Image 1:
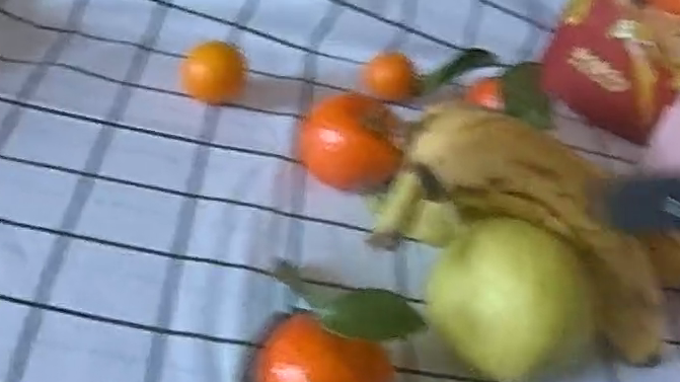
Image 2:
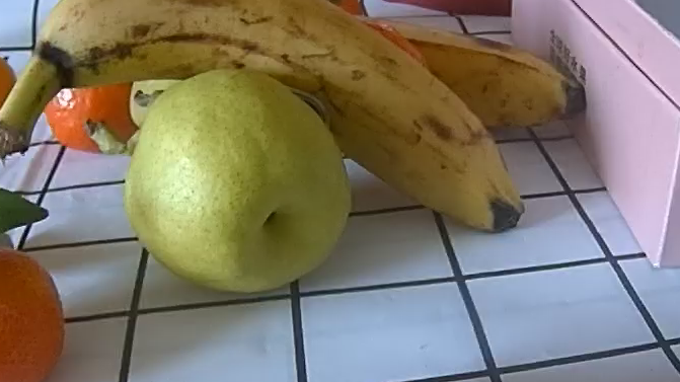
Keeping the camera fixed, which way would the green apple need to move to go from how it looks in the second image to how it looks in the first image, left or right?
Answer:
right
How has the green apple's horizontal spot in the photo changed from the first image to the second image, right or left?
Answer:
left
